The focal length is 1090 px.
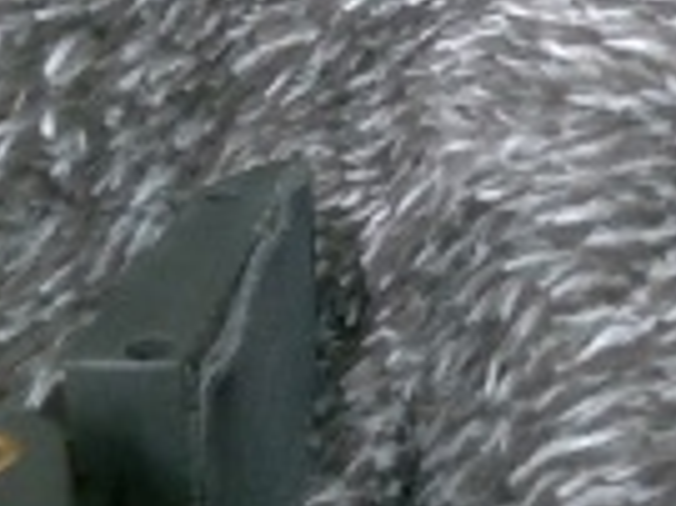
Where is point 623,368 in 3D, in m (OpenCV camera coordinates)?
(0.021, 0.008, 0.078)

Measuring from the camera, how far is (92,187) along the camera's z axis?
102mm

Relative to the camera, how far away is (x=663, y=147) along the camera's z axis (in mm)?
83

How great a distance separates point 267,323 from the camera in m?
0.082

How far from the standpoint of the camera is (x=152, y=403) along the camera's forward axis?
6.9cm

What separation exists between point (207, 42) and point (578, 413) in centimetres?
5.1

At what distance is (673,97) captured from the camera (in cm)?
8.5

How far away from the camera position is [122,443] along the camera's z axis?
0.231ft

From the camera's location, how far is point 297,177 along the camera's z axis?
0.311ft

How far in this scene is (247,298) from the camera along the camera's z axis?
78 mm

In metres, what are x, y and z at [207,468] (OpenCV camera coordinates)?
(-0.008, 0.013, 0.070)

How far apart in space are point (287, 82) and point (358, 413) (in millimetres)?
32

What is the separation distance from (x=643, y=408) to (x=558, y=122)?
0.081 feet

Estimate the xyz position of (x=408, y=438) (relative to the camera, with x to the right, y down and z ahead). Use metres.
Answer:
(0.006, 0.015, 0.090)

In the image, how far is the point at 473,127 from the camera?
9.1 centimetres
